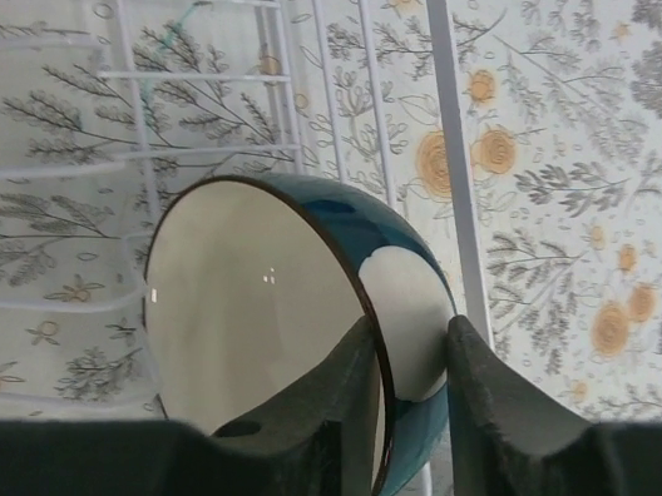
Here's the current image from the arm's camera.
the spot at pixel (278, 56) distance from viewpoint (centimetres)	26.4
the spot at pixel (444, 298)-to-spot at pixel (186, 357) depth gap (centimetres)	5.6
which farther the spot at pixel (225, 204) or the spot at pixel (355, 25)	spot at pixel (355, 25)
depth reading for the spot at pixel (350, 209) (centimetres)	14.0
the spot at pixel (156, 308) camera distance (centimetres)	20.0
the spot at pixel (355, 25) distance from the spot at pixel (225, 204) (centimetres)	15.2
